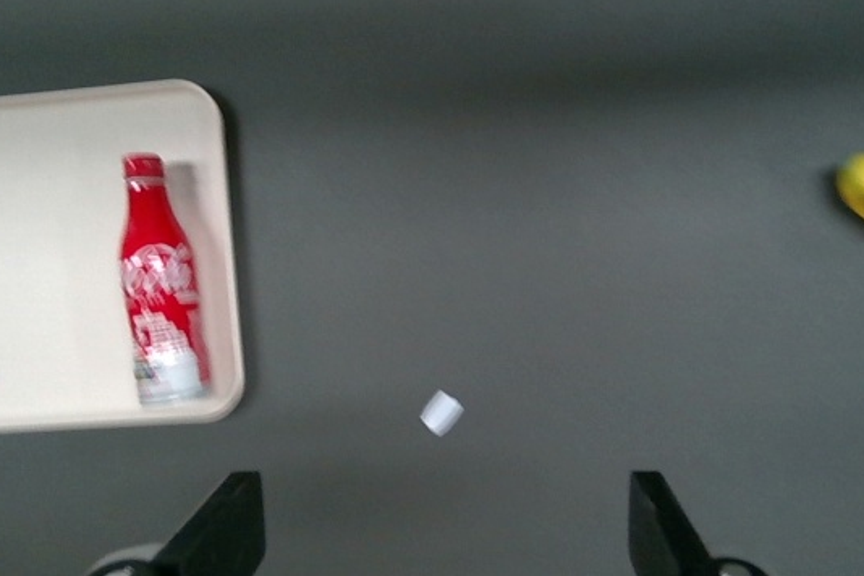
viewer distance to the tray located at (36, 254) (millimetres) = 517
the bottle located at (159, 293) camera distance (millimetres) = 468
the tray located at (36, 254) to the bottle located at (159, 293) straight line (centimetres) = 14.1
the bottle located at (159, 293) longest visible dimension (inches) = 7.7
